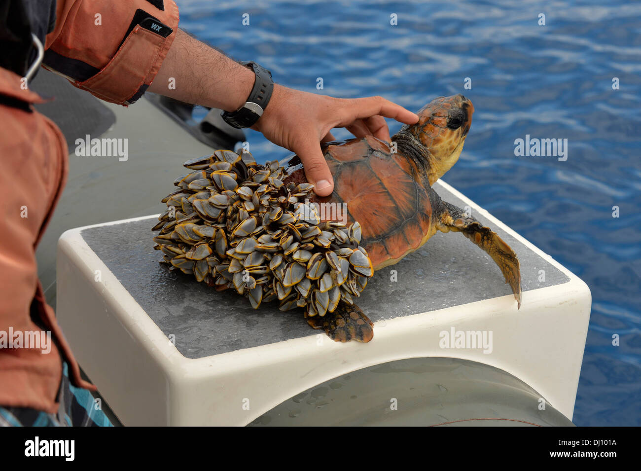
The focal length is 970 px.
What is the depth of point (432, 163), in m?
1.171
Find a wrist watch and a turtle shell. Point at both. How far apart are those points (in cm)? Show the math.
Wrist watch: pixel (253, 98), depth ≈ 105.8 cm
Turtle shell: pixel (375, 196), depth ≈ 107.1 cm
Difference across the image ≈ 17.0 cm
Depth difference = 107.1 - 105.8 = 1.3 cm
Distance = √(difference across the image² + depth difference²) = √(17.0² + 1.3²) = 17.0 cm
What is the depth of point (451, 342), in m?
1.050
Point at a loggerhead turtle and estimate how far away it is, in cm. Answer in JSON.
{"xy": [307, 248], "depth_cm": 96.5}
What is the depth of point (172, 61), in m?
1.024
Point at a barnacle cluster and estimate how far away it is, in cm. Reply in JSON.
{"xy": [260, 236], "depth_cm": 97.0}
